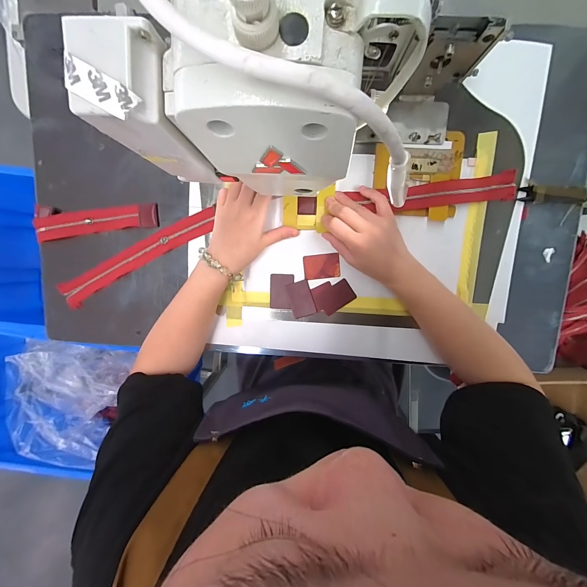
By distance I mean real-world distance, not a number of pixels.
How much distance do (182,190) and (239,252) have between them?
13.4cm

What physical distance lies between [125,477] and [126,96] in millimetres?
274

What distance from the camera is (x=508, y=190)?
36.1 centimetres

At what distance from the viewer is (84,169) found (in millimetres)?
386

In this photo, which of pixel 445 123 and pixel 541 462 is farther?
pixel 445 123

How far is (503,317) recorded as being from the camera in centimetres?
38.5

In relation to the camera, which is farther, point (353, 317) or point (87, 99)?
point (353, 317)

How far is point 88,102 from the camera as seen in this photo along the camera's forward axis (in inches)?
5.32

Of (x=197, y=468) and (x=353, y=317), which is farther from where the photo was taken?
(x=353, y=317)

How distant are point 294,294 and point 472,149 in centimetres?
31.3

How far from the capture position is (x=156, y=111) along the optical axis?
0.471 ft

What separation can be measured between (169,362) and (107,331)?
5.57 inches

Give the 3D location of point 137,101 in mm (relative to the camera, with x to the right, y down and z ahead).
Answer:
(-80, -99, 137)

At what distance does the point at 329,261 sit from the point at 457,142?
0.752 ft

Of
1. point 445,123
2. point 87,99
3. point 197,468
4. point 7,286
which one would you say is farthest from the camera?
point 7,286

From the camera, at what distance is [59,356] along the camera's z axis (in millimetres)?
656

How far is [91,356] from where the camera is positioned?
0.693m

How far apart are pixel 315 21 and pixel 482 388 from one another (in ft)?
1.311

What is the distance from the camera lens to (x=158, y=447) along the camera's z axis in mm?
239

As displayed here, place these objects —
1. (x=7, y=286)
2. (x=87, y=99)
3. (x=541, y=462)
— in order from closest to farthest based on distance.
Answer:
(x=87, y=99) < (x=541, y=462) < (x=7, y=286)

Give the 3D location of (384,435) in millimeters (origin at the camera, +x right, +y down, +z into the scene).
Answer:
(94, 146, 274)

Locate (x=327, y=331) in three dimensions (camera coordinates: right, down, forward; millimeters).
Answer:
(57, 62, 443)

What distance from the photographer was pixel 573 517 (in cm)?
25.9
